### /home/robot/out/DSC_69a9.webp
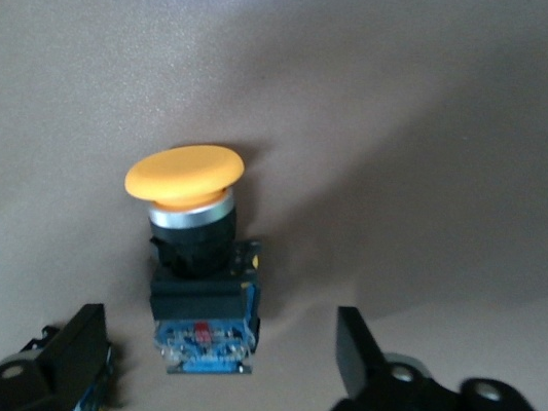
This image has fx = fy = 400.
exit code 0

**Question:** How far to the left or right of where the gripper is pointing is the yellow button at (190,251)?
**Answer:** 0.01 m left

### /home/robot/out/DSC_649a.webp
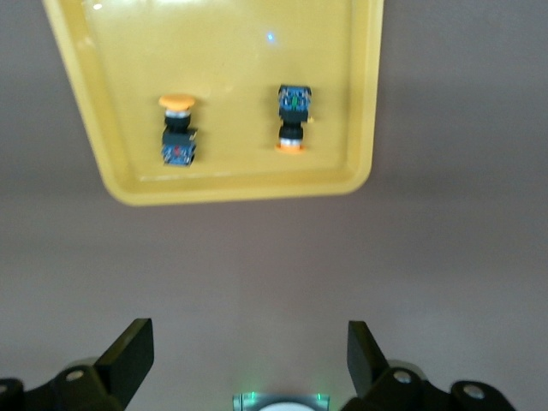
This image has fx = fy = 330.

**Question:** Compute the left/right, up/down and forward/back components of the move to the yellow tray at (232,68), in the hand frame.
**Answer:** 0.04 m left, then 0.19 m up, then 0.24 m forward

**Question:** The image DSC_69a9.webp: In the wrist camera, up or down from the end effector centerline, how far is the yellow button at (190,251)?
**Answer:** 0.04 m up

